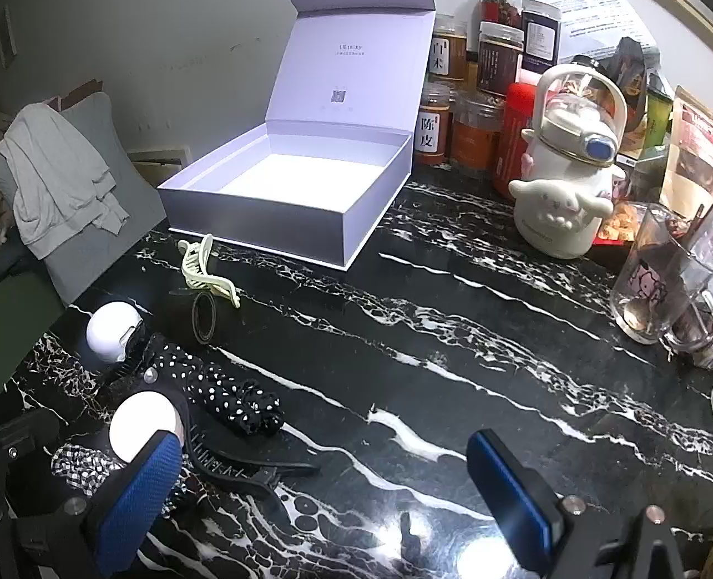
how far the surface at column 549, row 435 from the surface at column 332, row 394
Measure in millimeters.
Approximately 151 mm.

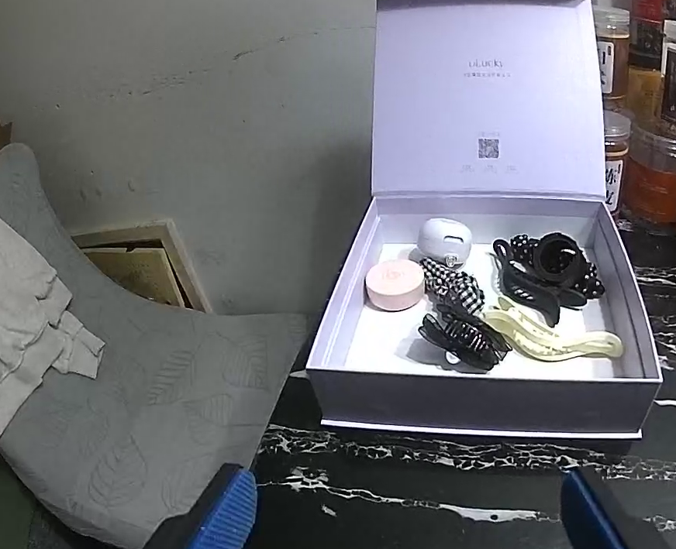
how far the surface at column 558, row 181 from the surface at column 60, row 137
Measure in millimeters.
Approximately 911 mm.

